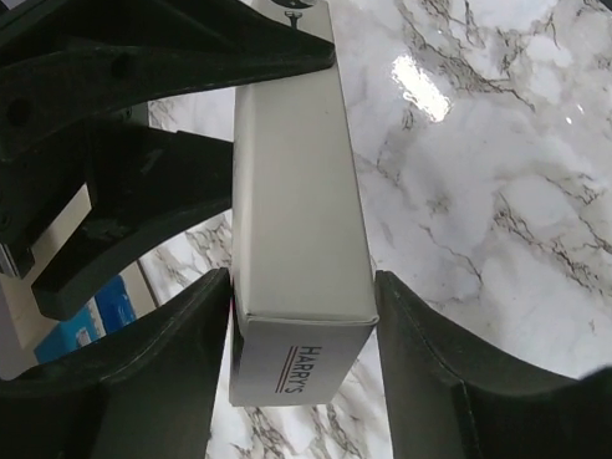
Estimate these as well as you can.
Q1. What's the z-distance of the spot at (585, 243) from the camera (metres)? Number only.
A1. 0.264

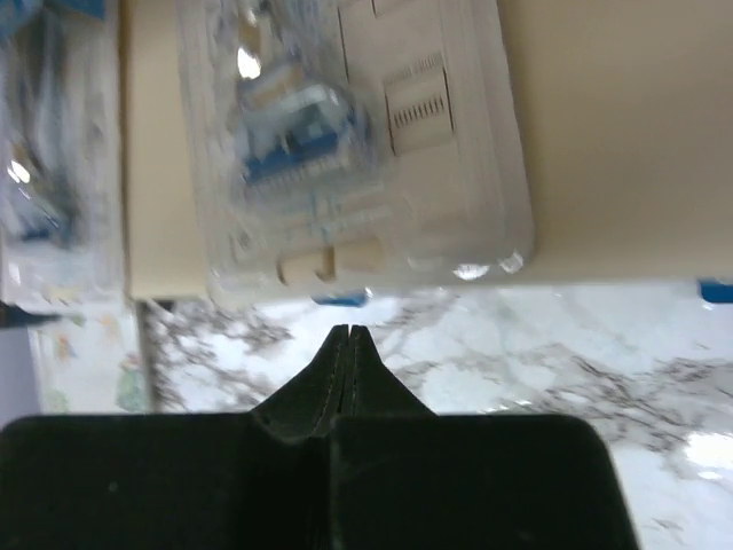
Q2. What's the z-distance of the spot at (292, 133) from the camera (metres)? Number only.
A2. 0.111

